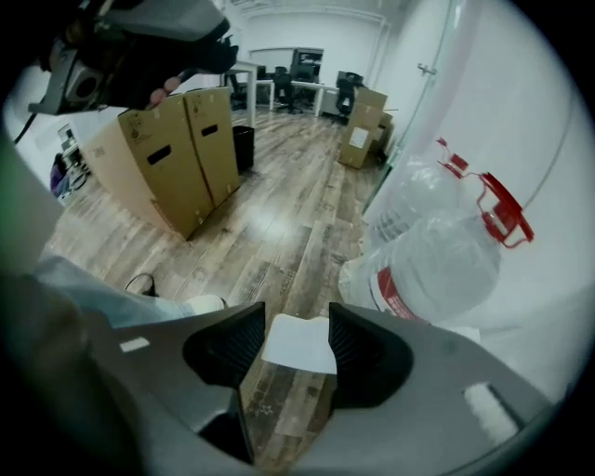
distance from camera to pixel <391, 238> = 45 centimeters.
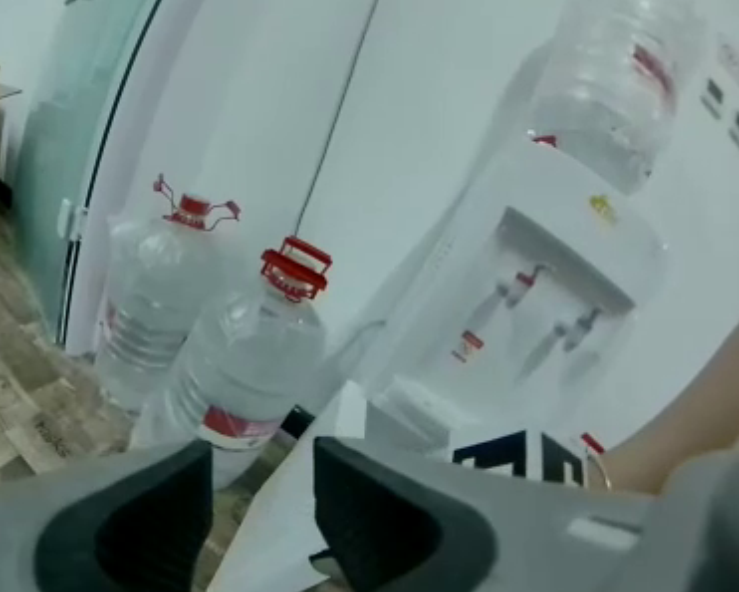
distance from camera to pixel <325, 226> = 69 centimeters.
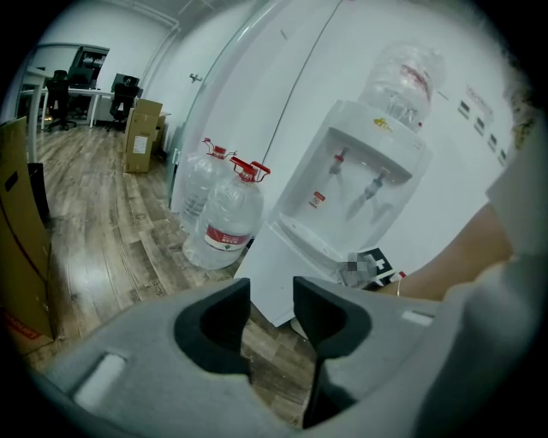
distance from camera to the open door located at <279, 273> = 43 centimeters.
